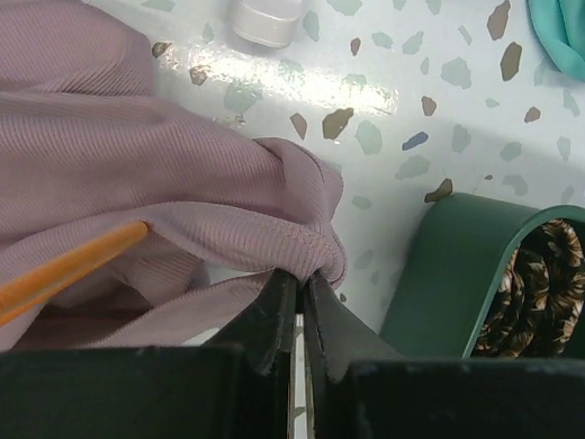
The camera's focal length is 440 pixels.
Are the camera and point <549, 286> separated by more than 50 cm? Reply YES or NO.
NO
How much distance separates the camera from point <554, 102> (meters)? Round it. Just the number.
0.25
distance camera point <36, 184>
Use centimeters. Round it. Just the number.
17
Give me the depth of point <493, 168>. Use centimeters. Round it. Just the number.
25
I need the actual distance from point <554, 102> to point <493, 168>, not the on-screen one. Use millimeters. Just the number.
52
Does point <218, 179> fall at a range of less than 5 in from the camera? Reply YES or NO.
NO
